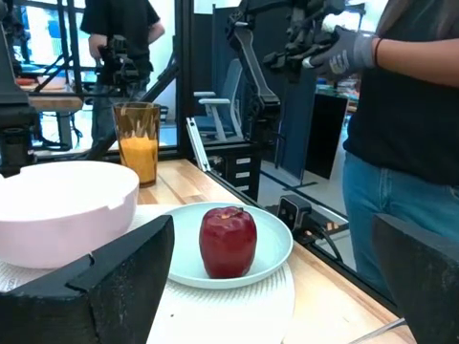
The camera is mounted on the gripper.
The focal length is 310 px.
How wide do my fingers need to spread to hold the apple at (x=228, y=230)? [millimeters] 62 mm
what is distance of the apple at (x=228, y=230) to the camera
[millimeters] 325 mm
